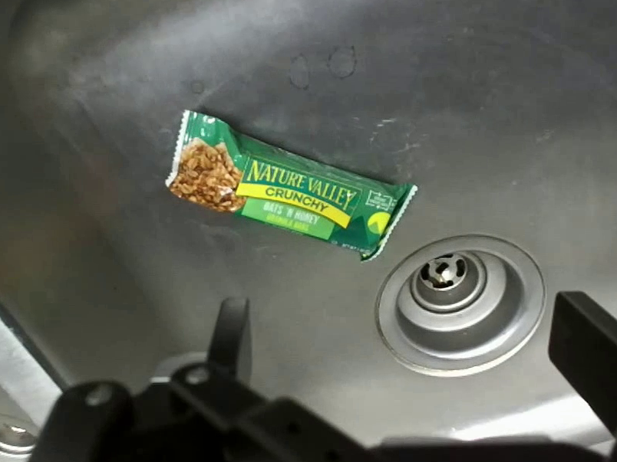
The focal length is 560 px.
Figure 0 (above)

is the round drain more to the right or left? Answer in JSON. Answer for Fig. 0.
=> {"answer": "right"}
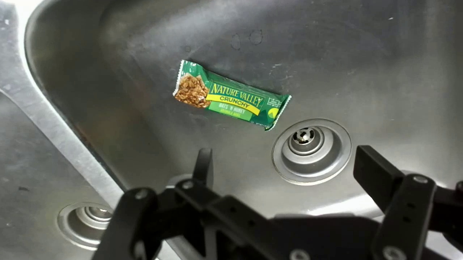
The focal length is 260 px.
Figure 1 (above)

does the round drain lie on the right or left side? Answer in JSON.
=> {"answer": "right"}
